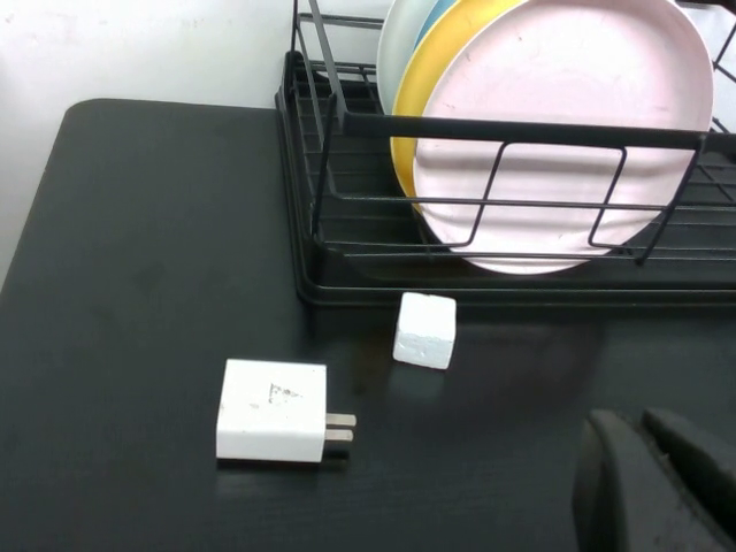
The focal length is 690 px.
camera to the desk at [151, 288] distance pls -> 44.8 centimeters.
the depth at the white cube at [426, 329]? -> 41.4 centimeters.
Identify whichever of the spot at pixel [239, 104] and the yellow plate at [429, 84] lies farther from the camera. -> The spot at pixel [239, 104].
camera to the white charger at [273, 411] distance pls -> 34.4 centimeters.
how far the rack at [344, 248] from the white charger at [273, 411] -> 16.9 centimeters.
Distance of the yellow plate at [429, 84] relative to the spot at pixel [35, 522]? -> 32.3 centimeters.
For this image, determine the depth of the spot at pixel [142, 467]. -> 34.4 centimeters.
Which would the camera see as farther away: the spot at pixel [276, 248] or the spot at pixel [237, 388]? -> The spot at pixel [276, 248].
